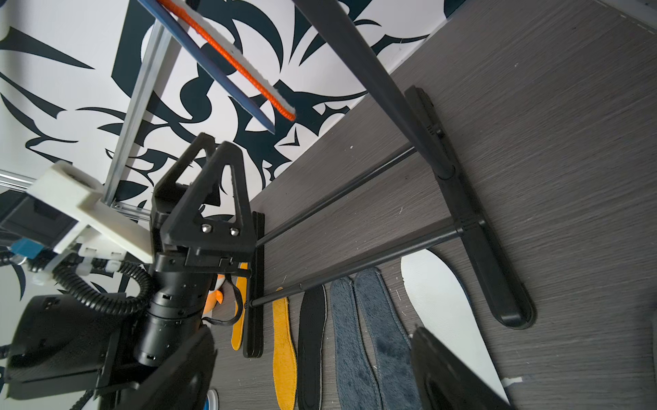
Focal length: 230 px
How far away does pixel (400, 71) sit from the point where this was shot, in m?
0.506
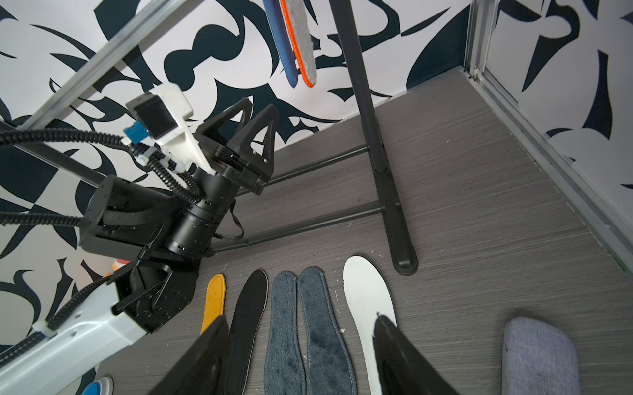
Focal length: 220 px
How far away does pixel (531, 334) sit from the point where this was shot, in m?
0.268
